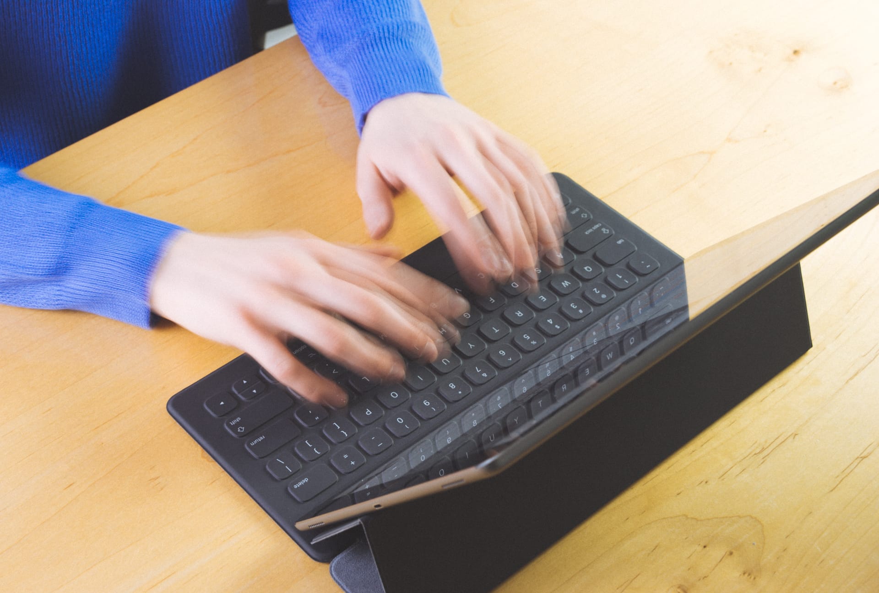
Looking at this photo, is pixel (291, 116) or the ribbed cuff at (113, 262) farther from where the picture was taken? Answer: pixel (291, 116)
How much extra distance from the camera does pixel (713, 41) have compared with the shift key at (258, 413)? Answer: about 23.1 cm
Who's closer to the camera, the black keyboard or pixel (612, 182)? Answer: the black keyboard
